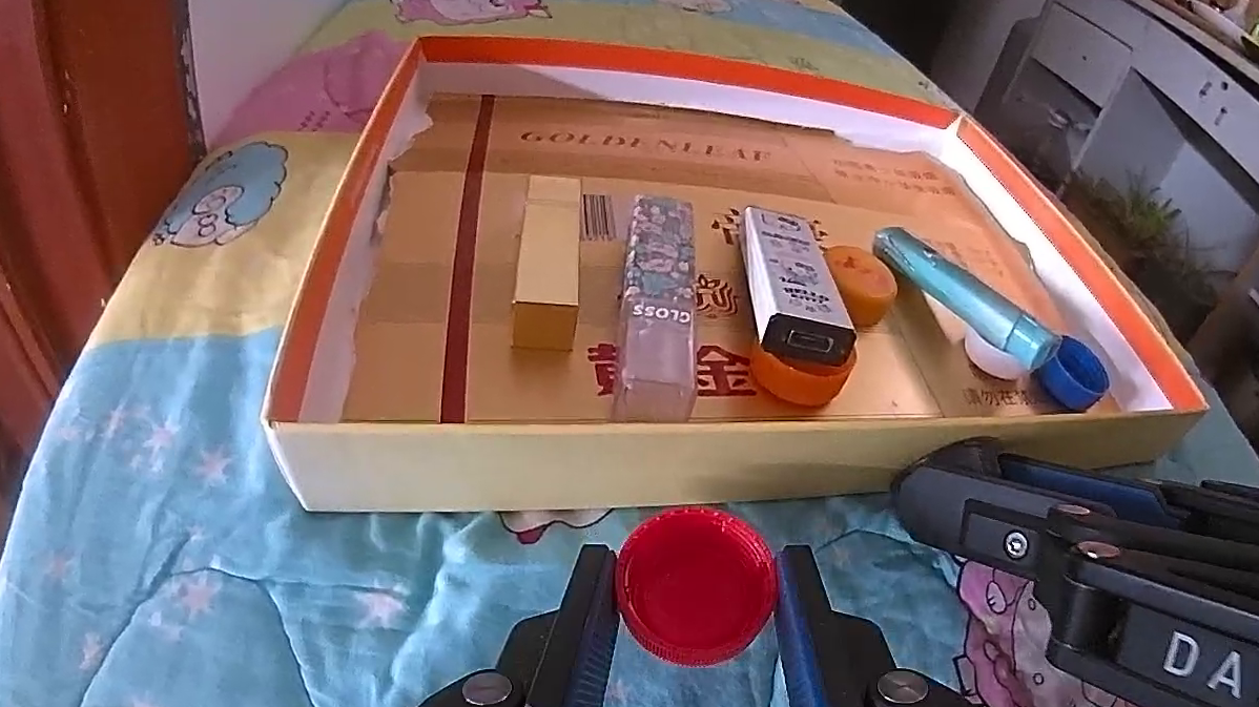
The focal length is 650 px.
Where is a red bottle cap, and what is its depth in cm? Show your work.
Location: (698, 575)
Edges: (696, 506), (696, 665)
Span in the image = 665 - 506 = 159 px
Physical span ≈ 3.0 cm
Distance from the camera = focal length * physical span / span in the image = 650 * 3.0 / 159 = 12.3 cm
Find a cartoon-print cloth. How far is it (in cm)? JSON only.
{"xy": [172, 603], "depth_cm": 10.3}
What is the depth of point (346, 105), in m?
0.254
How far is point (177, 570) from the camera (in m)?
0.109
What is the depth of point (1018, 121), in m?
1.486
